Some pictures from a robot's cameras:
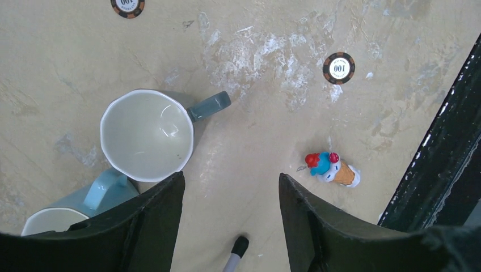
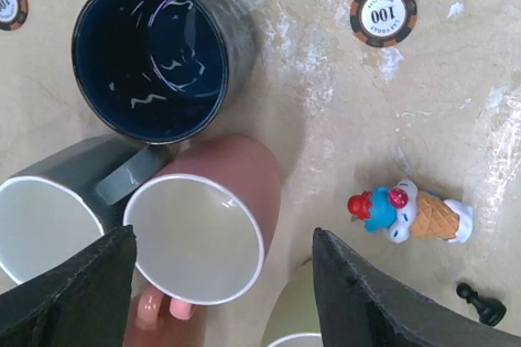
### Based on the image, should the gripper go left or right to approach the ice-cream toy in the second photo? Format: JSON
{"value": "right"}

